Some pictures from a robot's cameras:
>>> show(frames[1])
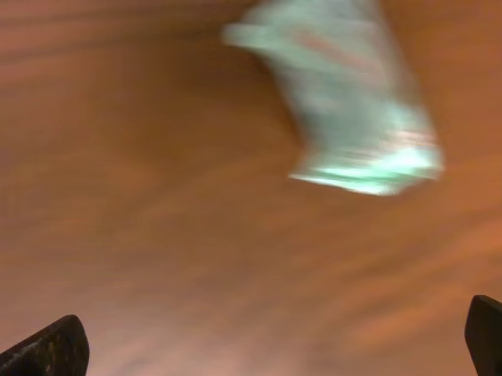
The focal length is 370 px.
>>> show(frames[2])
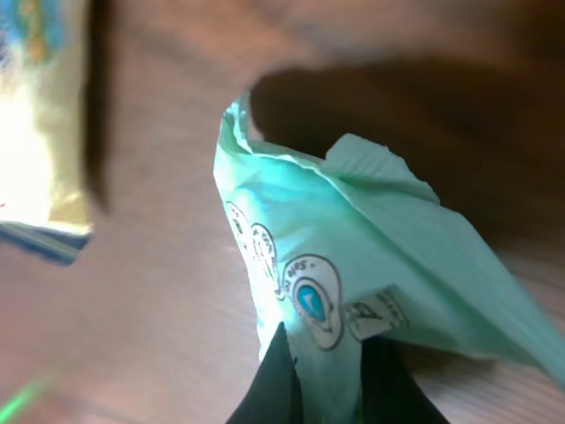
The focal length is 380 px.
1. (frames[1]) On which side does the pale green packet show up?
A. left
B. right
B
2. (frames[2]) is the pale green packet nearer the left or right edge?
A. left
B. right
B
